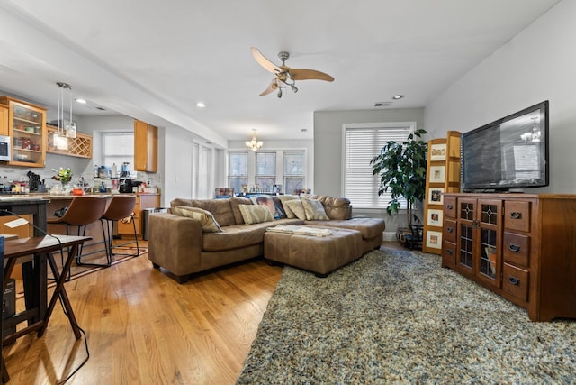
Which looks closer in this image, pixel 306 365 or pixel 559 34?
pixel 306 365

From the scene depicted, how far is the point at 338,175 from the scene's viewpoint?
4672 millimetres

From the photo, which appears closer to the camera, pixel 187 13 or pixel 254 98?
pixel 187 13

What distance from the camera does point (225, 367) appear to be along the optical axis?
4.05 feet

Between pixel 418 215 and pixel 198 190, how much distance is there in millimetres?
5349

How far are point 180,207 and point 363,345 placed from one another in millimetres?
2221

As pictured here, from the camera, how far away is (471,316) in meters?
1.74

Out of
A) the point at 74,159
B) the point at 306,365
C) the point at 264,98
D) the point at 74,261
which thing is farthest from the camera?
the point at 74,159

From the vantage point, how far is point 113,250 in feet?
12.0

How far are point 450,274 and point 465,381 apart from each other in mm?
1707

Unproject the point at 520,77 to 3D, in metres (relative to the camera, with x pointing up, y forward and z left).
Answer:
(1.14, 2.37, -2.30)

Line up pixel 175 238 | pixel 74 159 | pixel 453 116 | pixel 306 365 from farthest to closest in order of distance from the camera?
pixel 74 159
pixel 453 116
pixel 175 238
pixel 306 365

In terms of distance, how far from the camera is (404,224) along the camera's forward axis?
4.45 metres

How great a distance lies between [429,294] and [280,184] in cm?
582

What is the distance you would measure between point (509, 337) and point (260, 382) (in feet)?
5.06

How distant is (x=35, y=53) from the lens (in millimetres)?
2344

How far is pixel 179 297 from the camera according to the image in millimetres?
2043

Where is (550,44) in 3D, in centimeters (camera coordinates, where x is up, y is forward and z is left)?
(127, 207, -226)

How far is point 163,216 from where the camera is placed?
2.59 metres

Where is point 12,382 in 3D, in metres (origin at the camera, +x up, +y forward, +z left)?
(-0.88, 1.11, 1.28)

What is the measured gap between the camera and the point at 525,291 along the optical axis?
1.72 m

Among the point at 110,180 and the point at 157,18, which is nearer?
the point at 157,18

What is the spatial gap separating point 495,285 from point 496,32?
2.39 meters
